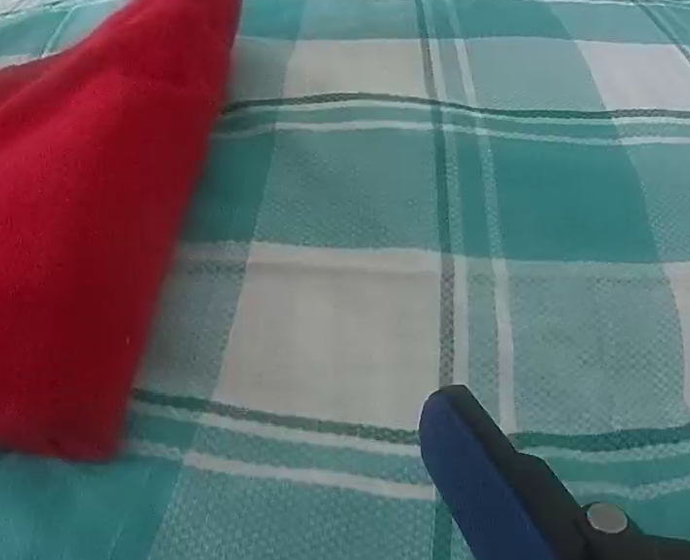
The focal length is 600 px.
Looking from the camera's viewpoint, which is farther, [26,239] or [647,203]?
[647,203]

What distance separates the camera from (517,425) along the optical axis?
0.599 ft

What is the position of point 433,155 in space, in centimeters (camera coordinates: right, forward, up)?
(4.0, 26.1, 5.3)

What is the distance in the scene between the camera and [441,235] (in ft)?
0.763

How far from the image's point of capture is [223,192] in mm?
249

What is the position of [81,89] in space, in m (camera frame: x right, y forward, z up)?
(-0.115, 0.240, 0.085)

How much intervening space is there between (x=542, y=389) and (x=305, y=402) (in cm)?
7.8

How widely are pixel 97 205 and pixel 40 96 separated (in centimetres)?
8.7

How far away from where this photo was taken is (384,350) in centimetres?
19.9

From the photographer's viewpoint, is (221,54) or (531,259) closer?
(531,259)

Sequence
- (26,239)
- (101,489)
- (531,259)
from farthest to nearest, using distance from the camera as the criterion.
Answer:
(531,259), (26,239), (101,489)

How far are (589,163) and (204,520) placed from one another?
0.216 meters

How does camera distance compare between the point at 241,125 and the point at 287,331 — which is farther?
the point at 241,125

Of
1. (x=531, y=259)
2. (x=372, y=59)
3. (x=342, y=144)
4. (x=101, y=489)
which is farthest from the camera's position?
(x=372, y=59)

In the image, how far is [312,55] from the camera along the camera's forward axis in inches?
12.68

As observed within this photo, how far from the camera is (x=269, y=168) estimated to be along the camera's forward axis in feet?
0.844

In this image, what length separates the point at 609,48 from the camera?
1.059 feet

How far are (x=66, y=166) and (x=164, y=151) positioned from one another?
4.2 cm

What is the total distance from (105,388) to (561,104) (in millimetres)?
248

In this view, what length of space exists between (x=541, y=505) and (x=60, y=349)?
145 mm

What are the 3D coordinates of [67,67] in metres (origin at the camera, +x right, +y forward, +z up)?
(-0.127, 0.249, 0.101)

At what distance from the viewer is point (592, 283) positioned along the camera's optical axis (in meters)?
0.218

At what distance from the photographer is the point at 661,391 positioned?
18.9 centimetres
